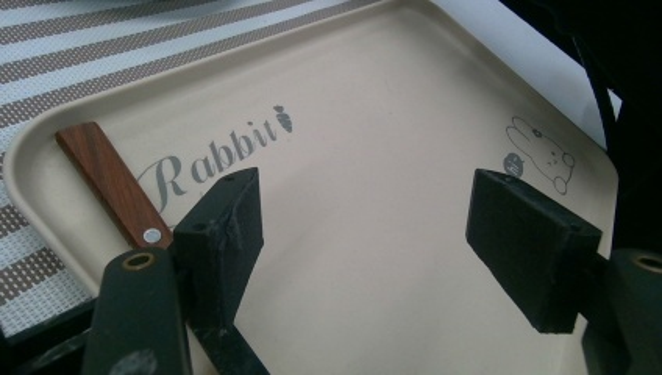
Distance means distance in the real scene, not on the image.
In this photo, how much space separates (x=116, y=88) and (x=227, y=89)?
0.187 ft

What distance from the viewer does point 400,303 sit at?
0.17m

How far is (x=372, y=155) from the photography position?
0.22 meters

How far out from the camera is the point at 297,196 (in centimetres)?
17.8

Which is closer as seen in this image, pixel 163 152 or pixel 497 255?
pixel 497 255

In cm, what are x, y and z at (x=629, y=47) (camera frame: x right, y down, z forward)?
(24.8, -11.6, 27.9)

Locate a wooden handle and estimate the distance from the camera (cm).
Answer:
(110, 183), 13.4 cm

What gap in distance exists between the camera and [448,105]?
11.12 inches

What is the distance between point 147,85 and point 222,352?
13.5 cm

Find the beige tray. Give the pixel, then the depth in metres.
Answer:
(375, 117), 0.236 metres

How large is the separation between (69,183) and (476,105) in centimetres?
29.6

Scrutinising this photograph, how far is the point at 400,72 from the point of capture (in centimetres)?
27.9

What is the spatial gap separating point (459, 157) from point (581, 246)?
18.9cm

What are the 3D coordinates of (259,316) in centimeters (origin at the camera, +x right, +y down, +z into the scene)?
(-2.9, 5.3, 14.0)

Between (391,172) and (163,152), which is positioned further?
(391,172)

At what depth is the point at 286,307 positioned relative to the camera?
0.15 meters

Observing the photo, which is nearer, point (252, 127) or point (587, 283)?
point (587, 283)

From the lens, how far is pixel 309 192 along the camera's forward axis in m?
0.18

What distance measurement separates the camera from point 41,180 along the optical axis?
0.13 meters
